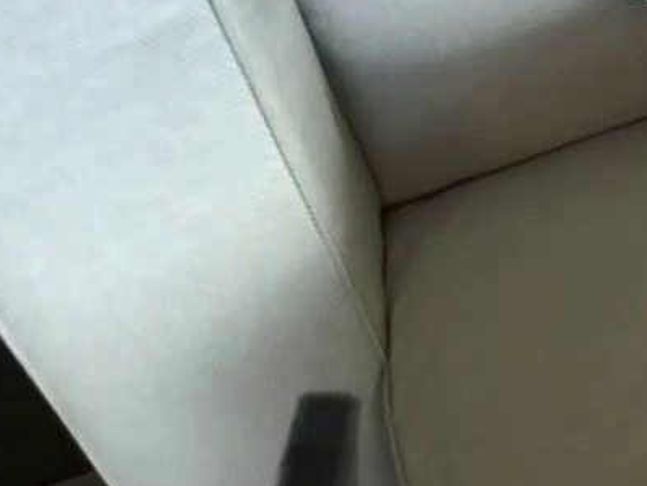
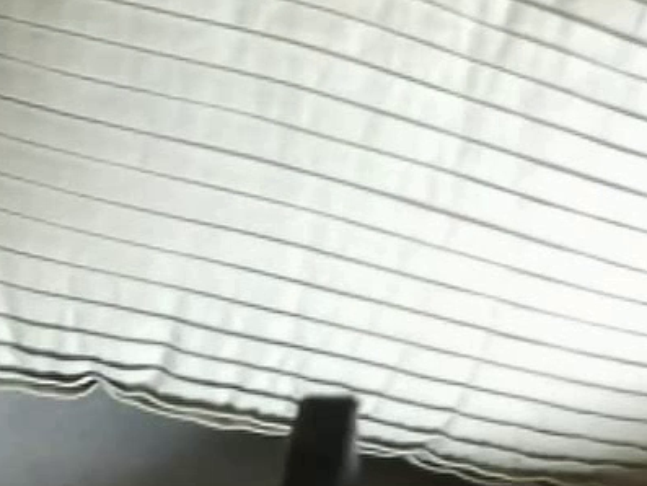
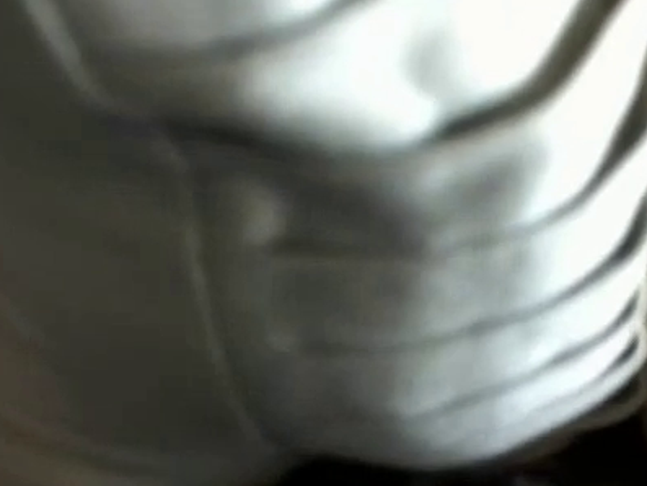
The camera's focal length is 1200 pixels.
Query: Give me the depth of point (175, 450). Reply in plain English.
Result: The range from the camera to point (175, 450) is 117 mm.
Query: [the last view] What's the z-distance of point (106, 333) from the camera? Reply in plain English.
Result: The scene depth at point (106, 333) is 109 mm.
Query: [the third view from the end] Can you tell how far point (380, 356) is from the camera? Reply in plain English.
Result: The camera is separated from point (380, 356) by 856 mm.
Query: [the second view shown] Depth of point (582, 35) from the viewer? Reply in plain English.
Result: The z-distance from the camera to point (582, 35) is 431 mm.
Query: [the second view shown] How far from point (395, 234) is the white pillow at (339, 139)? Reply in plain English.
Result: From the white pillow at (339, 139) to point (395, 234) it is 42 mm.
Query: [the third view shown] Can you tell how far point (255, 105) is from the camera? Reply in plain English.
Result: In camera coordinates, point (255, 105) has a depth of 89 mm.
